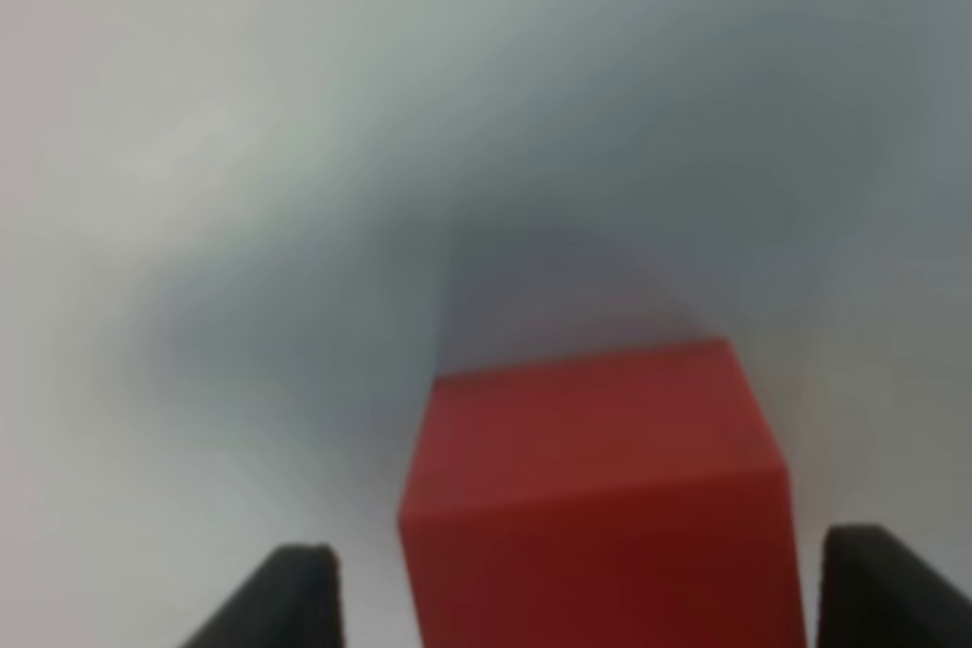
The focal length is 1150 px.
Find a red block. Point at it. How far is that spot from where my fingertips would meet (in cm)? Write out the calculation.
Where the fingertips would meet: at (554, 588), depth ≈ 12.0 cm
Red block: at (599, 550), depth ≈ 12.1 cm
Ahead = object depth − fingertip depth = 12.1 − 12.0 = 0.1 cm
Right of the fingertips ≈ 0.5 cm
Down from the fingertips ≈ -0.4 cm
Straight-line distance = √(ahead² + right² + down²) = √(0.1² + 0.5² + (-0.4)²) = 0.6 cm
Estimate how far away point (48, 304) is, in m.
0.155
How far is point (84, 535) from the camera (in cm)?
16.4
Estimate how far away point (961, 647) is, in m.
0.106
